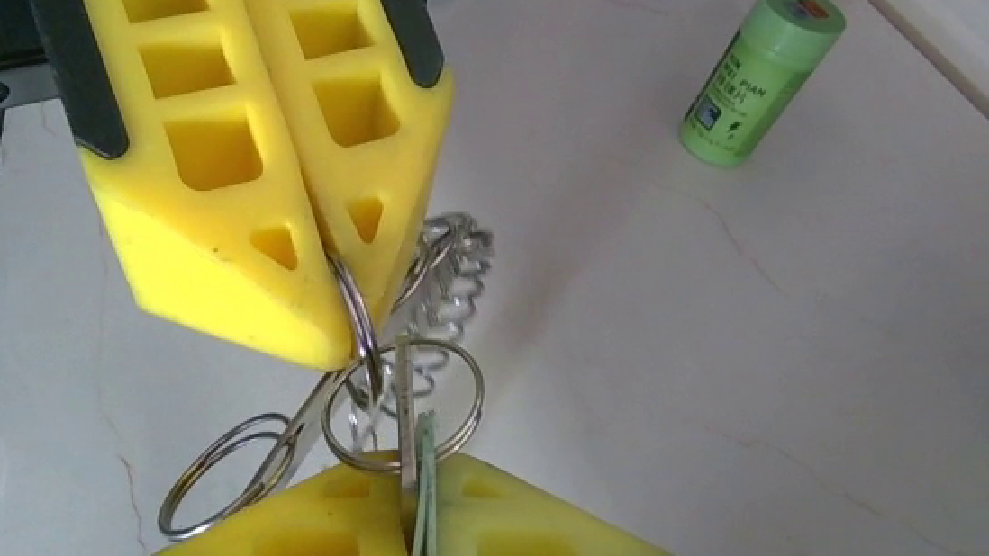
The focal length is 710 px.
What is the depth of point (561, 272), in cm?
39.0
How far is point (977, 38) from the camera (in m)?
0.590
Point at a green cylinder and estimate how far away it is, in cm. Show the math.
Position in the image: (795, 24)
Endpoints: (726, 52), (790, 98)
Span in the image = sqrt((790 - 726)^2 + (98 - 52)^2) = 79 px
Actual span ≈ 4.6 cm
Distance = focal length * actual span / span in the image = 710 * 4.6 / 79 = 41.3 cm
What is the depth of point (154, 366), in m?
0.319
